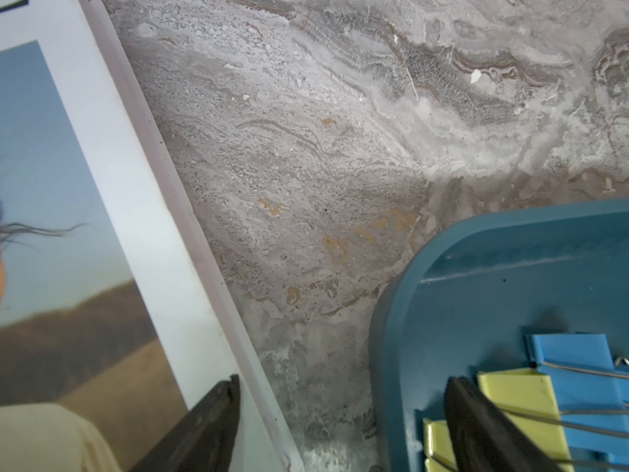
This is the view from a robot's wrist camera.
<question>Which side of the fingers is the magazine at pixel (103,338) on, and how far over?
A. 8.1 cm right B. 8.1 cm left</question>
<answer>B</answer>
